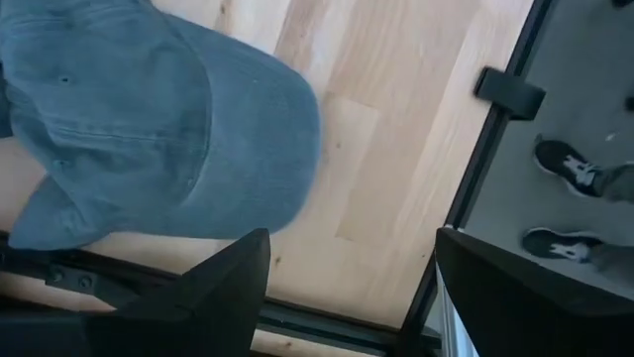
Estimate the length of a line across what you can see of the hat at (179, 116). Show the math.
Real size ~ 22.2 cm
Edges: (11, 125), (317, 110)
Size in pixels = sqrt((317 - 11)**2 + (125 - 110)**2) = 306 px
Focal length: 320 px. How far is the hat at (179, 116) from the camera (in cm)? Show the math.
Depth = focal length * real size / size in pixels = 320 * 22.2 / 306 = 23.2 cm
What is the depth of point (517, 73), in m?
0.297
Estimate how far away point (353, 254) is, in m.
0.320
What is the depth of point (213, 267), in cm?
7.7
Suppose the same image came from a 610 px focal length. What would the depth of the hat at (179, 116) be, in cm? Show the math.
Depth = focal length * real size / size in pixels = 610 * 22.2 / 306 = 44.3 cm
